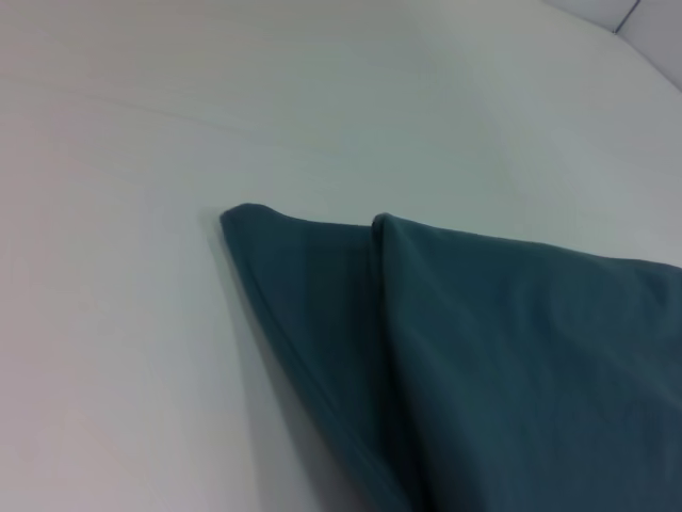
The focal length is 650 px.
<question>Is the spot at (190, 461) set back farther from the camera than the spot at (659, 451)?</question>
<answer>No</answer>
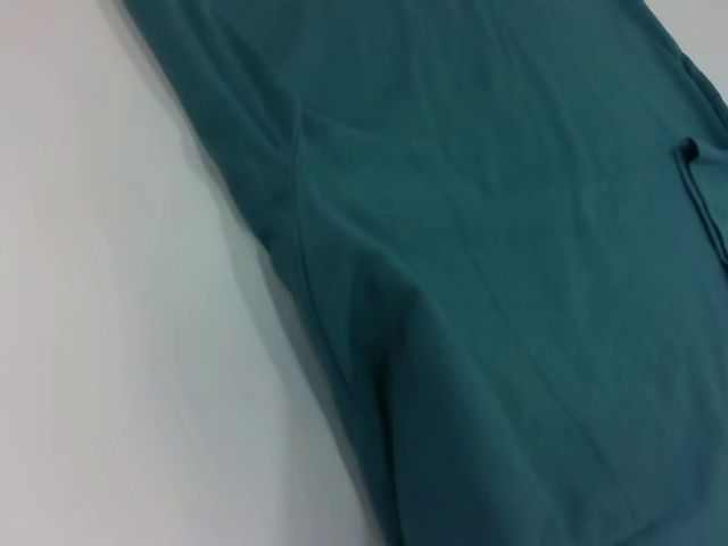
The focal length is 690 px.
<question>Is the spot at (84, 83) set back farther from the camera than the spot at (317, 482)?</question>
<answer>Yes</answer>
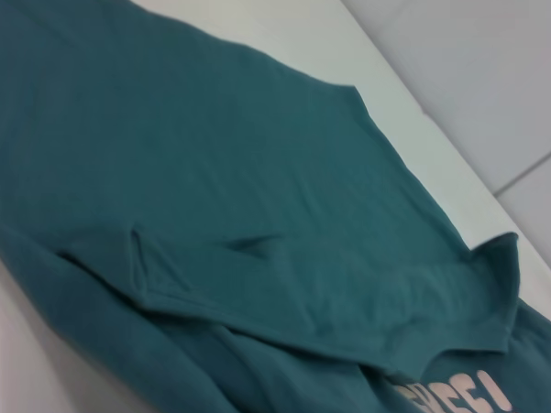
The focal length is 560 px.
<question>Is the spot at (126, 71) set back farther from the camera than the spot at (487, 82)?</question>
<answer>No</answer>
